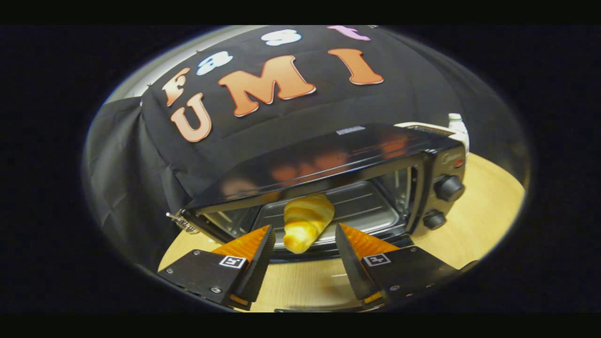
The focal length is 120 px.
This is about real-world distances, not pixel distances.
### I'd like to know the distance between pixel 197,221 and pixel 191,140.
32.3 inches

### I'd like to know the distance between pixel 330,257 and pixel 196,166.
40.6 inches

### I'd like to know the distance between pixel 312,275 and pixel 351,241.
5.8 inches

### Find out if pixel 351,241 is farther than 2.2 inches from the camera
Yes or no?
yes

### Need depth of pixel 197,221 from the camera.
6.9 inches

